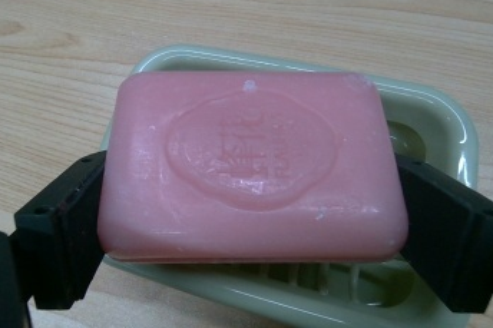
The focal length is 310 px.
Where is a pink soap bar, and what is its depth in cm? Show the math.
Location: (251, 172)
Opposite edges: (106, 166), (396, 166)
Size in the image = 396 - 106 = 290 px
True size ≈ 6.8 cm
Depth = focal length × true size / size in the image = 310 × 6.8 / 290 = 7.3 cm
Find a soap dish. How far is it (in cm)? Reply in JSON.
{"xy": [310, 295], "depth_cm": 9.1}
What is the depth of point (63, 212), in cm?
6.5
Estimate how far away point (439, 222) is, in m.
0.070
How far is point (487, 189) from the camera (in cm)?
12.4
